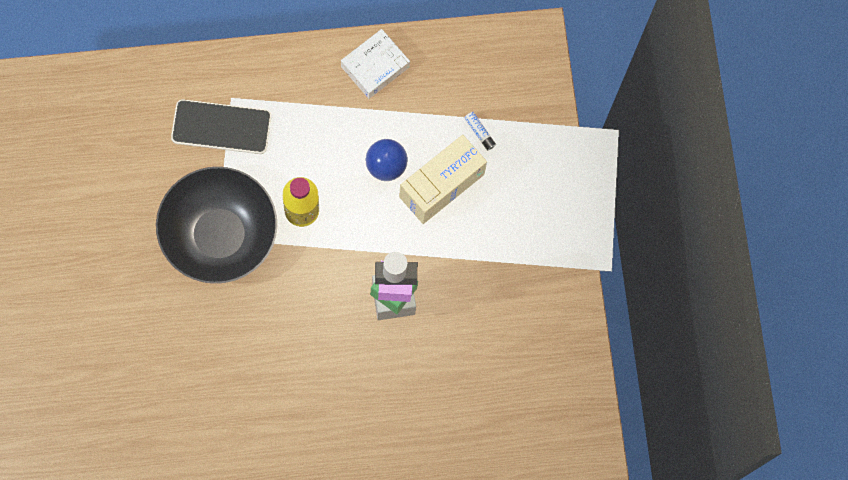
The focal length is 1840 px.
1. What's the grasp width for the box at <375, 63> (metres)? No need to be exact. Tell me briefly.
Something like 0.1 m.
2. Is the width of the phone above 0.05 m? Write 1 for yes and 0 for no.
1
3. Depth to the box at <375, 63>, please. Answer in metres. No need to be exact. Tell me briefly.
2.9 m from the camera.
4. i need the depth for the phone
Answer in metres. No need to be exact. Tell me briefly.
2.9 m from the camera.
